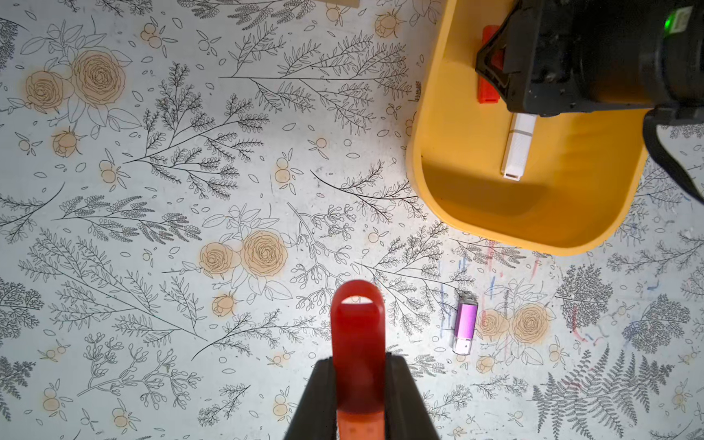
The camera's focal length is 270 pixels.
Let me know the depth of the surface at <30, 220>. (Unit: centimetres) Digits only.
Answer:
22
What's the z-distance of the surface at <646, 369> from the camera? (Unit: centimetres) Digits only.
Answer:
29
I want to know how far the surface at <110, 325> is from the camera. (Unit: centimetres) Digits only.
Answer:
24
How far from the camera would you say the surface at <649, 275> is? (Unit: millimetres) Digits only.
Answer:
272
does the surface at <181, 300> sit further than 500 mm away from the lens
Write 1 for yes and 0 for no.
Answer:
0
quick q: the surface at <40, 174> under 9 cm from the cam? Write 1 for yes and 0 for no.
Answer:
0
